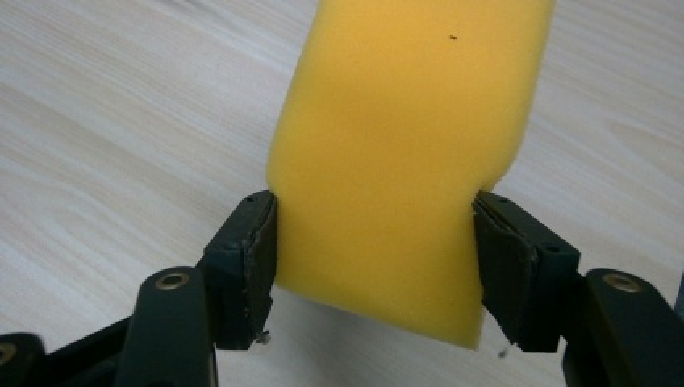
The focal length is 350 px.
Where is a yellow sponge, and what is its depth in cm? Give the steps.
Pixel: (405, 116)
Edge pixels: (279, 122), (502, 172)
Size in pixels = √((502 - 279)² + (172 - 122)²) = 229 px
Physical size ≈ 6.7 cm
Depth = focal length · physical size / size in pixels = 350 · 6.7 / 229 = 10.2 cm
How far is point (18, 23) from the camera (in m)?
0.205
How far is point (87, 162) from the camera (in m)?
0.184
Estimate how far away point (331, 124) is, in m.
0.097
